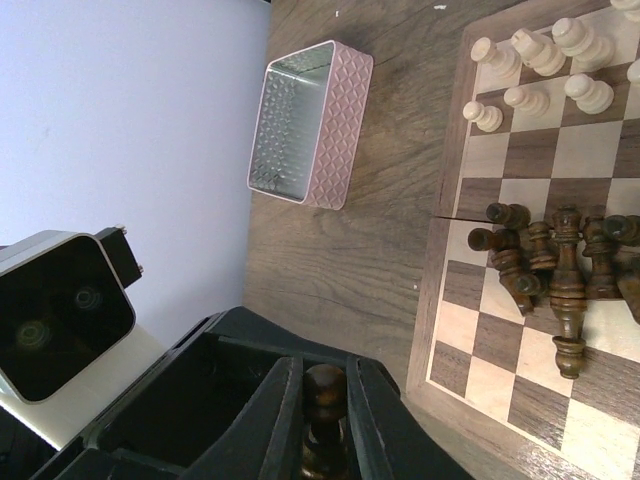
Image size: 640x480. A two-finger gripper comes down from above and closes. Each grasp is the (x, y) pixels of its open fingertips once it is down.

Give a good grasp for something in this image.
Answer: [[465, 98], [516, 139]]

